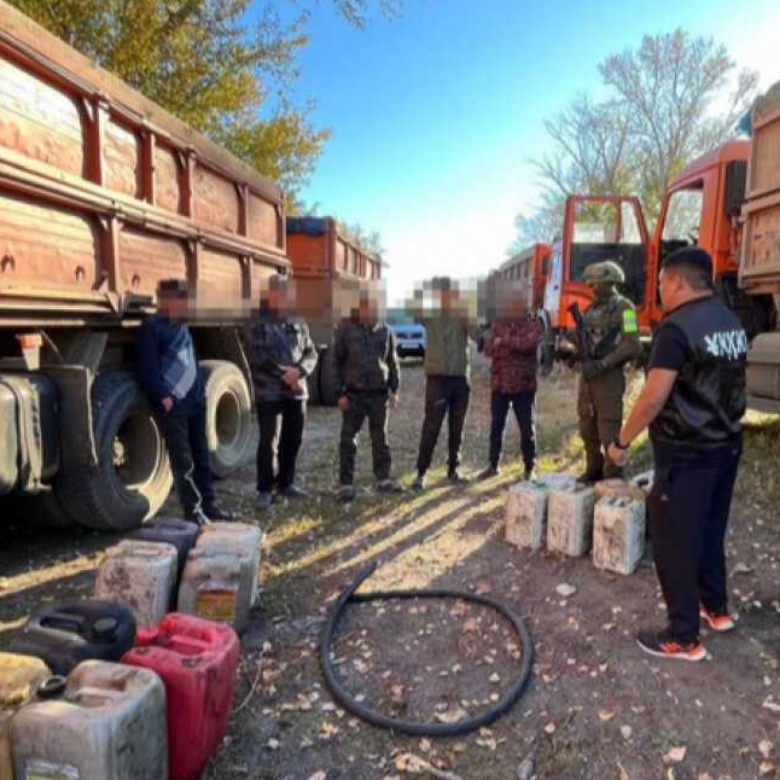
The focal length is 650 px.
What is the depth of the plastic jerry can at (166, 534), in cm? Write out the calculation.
Edge pixels: (133, 531), (185, 563)
Real span ≈ 29.6 cm
Apparent span = √((185 - 133)² + (563 - 531)²) = 61 px
Depth = focal length × real span / apparent span = 650 × 29.6 / 61 = 315.4 cm
